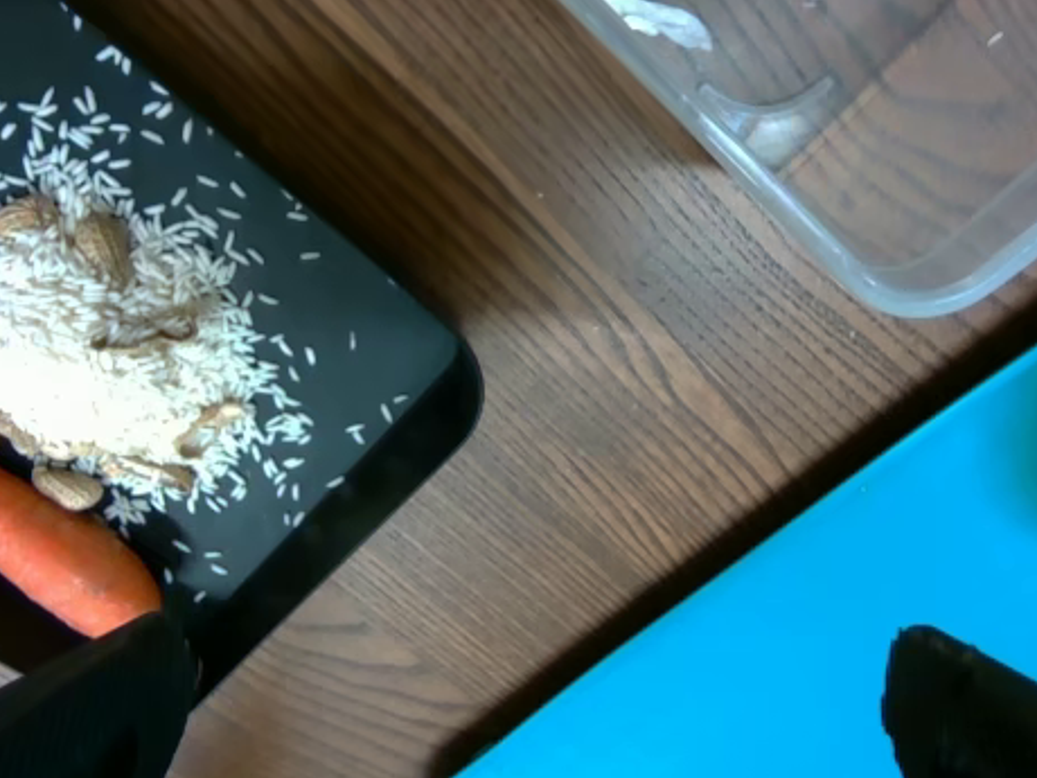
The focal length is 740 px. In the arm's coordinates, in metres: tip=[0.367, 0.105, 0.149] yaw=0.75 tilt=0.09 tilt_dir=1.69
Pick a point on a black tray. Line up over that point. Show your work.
Black tray: at (5, 46)
Going straight down, the gripper lands at: (516, 315)
Gap right in the picture ≈ -0.141 m
Gap up in the picture ≈ 0.078 m
Picture right, in the arm's axes = (cos(yaw), sin(yaw)) = (cos(0.75), sin(0.75)) = (0.732, 0.682)
Picture up, in the arm's axes = (-sin(yaw), cos(yaw)) = (-0.682, 0.732)
Move = gap right · picture right + gap up · picture up = -0.141 · (0.732, 0.682) + 0.078 · (-0.682, 0.732) = (-0.156, -0.039) m
Goal = tip + move = (0.367, 0.105) + (-0.156, -0.039) = (0.211, 0.066) m
Length of the move = √((-0.156)² + (-0.039)²) = 0.161 m
Lined up to begin with (within 0.02 m)? 0.161 ≥ 0.02, so no
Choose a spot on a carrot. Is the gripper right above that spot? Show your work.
Carrot: at (50, 549)
Going straight down, the gripper lands at: (516, 315)
Gap right in the picture ≈ -0.155 m
Gap up in the picture ≈ -0.073 m
Picture right, in the arm's axes = (cos(yaw), sin(yaw)) = (cos(0.75), sin(0.75)) = (0.732, 0.682)
Picture up, in the arm's axes = (-sin(yaw), cos(yaw)) = (-0.682, 0.732)
Move = gap right · picture right + gap up · picture up = -0.155 · (0.732, 0.682) + (-0.073) · (-0.682, 0.732) = (-0.064, -0.159) m
Goal = tip + move = (0.367, 0.105) + (-0.064, -0.159) = (0.303, -0.054) m
Length of the move = √((-0.064)² + (-0.159)²) = 0.171 m
Lined up (within 0.02 m)? 0.171 ≥ 0.02, so no
